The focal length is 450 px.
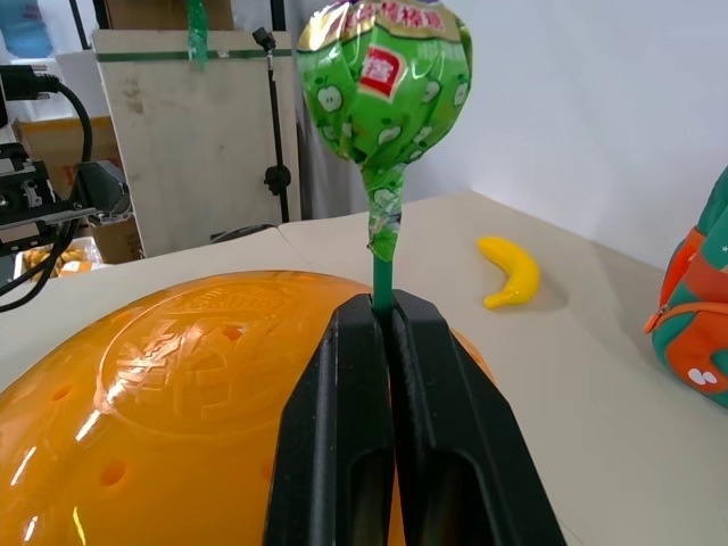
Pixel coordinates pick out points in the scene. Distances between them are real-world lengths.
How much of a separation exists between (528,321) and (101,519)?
46.6 cm

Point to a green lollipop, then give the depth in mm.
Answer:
(385, 96), 87 mm

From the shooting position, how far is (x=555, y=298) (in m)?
0.523

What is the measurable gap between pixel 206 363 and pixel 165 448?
0.97 inches

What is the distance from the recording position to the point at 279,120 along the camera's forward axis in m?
1.036

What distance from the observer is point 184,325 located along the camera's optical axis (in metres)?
0.131

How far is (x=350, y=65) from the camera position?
0.289 ft

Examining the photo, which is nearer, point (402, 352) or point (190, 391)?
point (402, 352)

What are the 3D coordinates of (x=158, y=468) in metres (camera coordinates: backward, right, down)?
(-0.096, -0.043, 0.043)

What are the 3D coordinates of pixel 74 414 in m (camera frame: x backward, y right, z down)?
(-0.106, -0.067, 0.034)

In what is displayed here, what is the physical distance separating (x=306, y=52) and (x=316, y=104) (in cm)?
1.2

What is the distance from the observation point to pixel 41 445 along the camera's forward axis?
0.340 ft

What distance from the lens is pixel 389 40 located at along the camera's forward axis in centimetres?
8.6

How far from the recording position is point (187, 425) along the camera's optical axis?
103 millimetres

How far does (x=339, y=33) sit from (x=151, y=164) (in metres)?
0.970

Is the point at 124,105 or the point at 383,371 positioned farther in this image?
the point at 124,105

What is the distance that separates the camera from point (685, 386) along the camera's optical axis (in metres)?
0.388

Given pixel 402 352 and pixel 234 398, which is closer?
pixel 402 352
